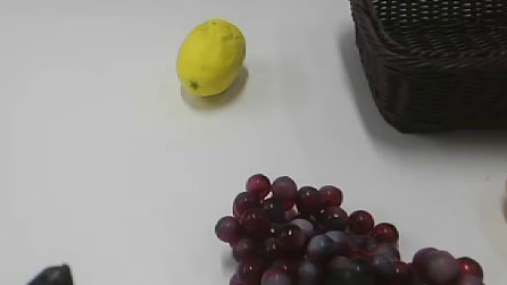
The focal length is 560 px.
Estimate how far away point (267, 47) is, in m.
0.540
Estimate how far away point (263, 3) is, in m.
0.592
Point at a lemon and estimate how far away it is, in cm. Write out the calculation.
Position in the image: (213, 57)
Edge pixels: (206, 97), (216, 19)
Apparent span = sqrt((216 - 206)**2 + (97 - 19)**2) = 79 px
Real span ~ 6.7 cm
Depth = focal length * real span / apparent span = 560 * 6.7 / 79 = 47.5 cm
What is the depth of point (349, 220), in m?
0.349
